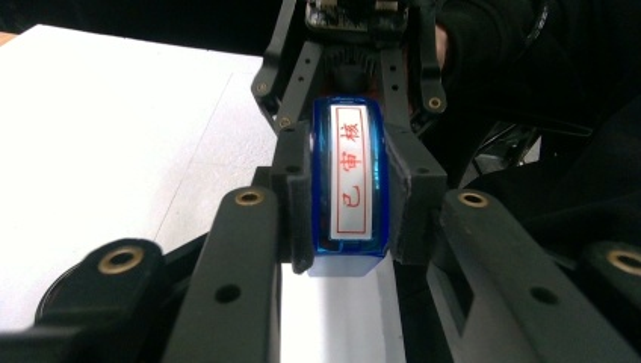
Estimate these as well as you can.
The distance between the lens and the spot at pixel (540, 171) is 0.333 meters.
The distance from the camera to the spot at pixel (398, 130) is 0.106 meters.
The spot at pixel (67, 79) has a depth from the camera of 0.401 meters.
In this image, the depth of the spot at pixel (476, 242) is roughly 0.062 meters.
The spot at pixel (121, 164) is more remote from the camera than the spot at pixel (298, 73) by 0.162 meters.
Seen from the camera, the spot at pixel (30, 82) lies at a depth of 0.389 meters.
